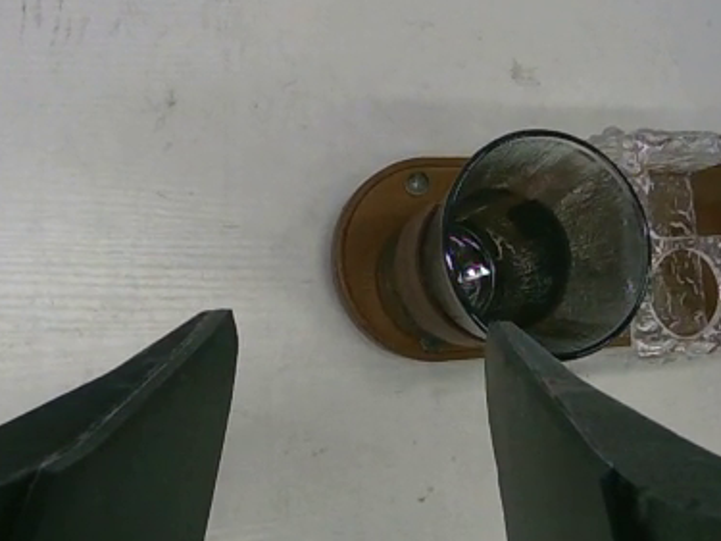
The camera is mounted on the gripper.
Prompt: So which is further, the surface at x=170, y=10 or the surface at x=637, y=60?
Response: Seen from the camera, of the surface at x=170, y=10 and the surface at x=637, y=60 the further one is the surface at x=637, y=60.

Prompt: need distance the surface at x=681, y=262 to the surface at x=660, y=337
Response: A straight line from the surface at x=681, y=262 to the surface at x=660, y=337 would be 3.4 cm long.

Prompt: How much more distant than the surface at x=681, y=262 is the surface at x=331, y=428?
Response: Behind the surface at x=681, y=262, at a greater camera distance, sits the surface at x=331, y=428, by 6.1 cm.

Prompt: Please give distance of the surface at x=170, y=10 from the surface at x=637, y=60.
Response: Straight-line distance, the surface at x=170, y=10 to the surface at x=637, y=60: 27.0 cm.

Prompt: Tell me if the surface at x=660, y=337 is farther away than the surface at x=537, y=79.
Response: Nope.

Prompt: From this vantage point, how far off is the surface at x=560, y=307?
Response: In this image, the depth of the surface at x=560, y=307 is roughly 30.3 cm.

